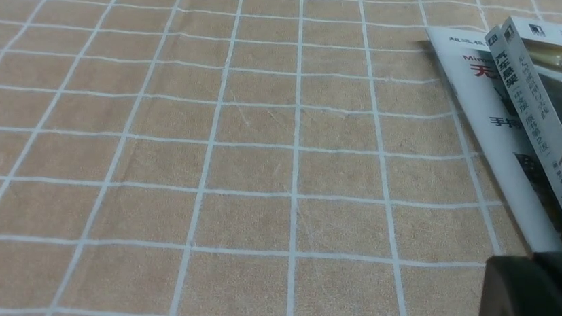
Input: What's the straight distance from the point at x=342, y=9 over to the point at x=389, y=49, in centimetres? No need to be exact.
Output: 7
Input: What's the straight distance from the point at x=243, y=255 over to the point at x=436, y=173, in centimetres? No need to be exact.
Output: 13
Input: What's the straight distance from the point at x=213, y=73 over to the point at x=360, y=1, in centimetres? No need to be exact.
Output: 17
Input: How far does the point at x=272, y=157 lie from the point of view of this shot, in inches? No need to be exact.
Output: 15
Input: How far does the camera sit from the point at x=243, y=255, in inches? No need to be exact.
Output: 12
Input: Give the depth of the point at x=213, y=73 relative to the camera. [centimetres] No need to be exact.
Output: 44
